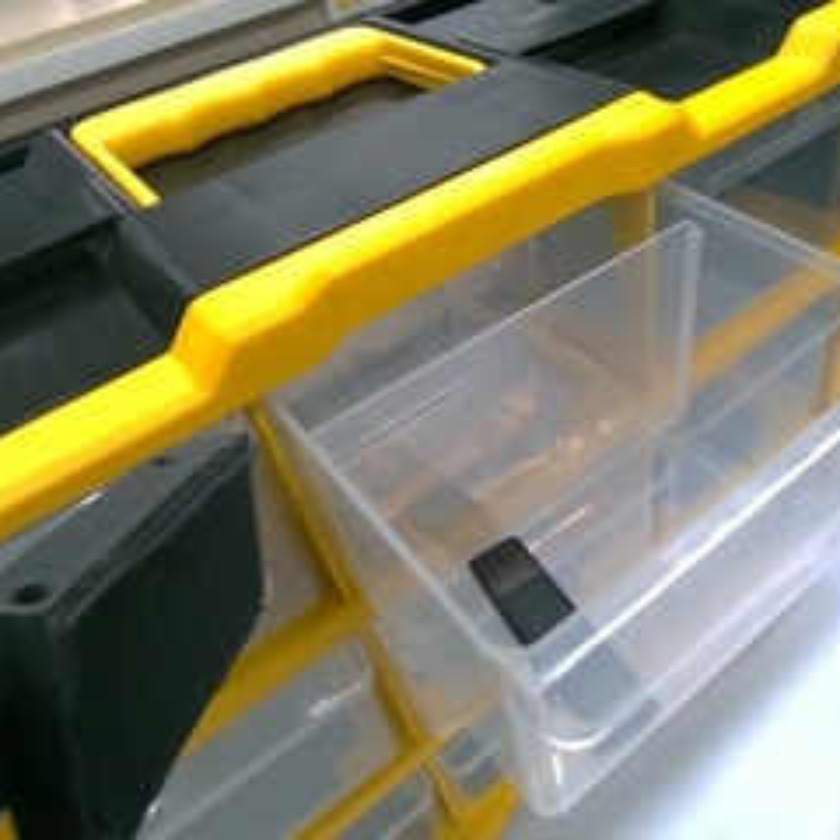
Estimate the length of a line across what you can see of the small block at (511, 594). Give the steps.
True span ≈ 1.7 cm
Opposite edges: (493, 608), (544, 570)
Span in pixels = sqrt((544 - 493)^2 + (608 - 570)^2) = 64 px
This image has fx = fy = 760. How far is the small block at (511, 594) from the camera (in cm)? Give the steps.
Depth = focal length * true span / span in pixels = 760 * 1.7 / 64 = 20.2 cm
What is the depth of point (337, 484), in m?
0.138
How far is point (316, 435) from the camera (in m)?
0.159
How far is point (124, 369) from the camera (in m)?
0.149
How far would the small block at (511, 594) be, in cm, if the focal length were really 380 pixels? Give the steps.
Depth = focal length * true span / span in pixels = 380 * 1.7 / 64 = 10.1 cm
